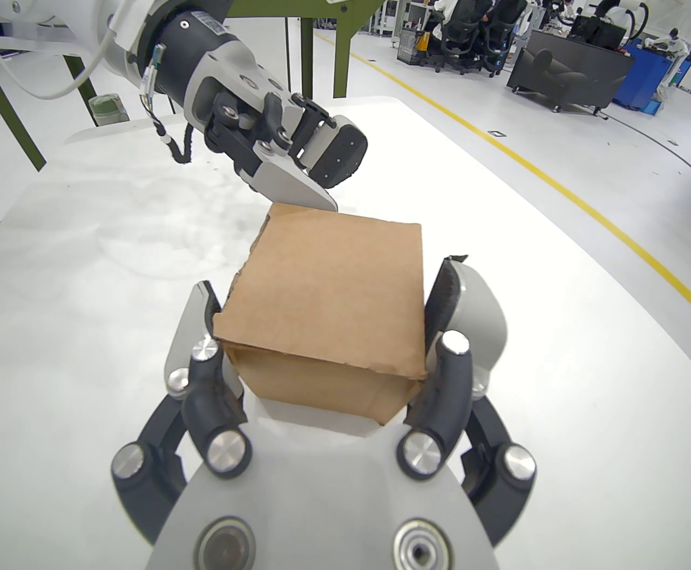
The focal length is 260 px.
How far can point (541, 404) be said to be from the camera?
0.489 ft

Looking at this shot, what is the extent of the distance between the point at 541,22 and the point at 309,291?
5.32 m

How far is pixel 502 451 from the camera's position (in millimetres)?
66

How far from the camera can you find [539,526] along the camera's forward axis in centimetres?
11.2

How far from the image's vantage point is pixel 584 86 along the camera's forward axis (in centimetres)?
233.4

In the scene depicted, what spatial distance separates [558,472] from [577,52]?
387.3 centimetres

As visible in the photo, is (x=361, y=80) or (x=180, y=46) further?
(x=361, y=80)

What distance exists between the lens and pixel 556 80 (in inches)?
94.29

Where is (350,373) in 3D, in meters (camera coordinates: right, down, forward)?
(0.007, 0.035, 0.092)

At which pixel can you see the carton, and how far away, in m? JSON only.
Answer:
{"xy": [330, 291], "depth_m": 0.104}

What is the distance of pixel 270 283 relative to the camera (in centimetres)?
10.5

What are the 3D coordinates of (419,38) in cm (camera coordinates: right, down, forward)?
(123.0, -326.1, 331.1)

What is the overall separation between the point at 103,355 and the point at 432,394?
0.690 ft

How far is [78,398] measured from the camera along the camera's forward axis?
0.503 ft

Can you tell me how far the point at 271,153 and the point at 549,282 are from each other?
0.24 meters

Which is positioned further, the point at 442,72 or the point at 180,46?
the point at 442,72

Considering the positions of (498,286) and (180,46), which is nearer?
(180,46)

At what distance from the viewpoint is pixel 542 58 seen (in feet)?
8.04
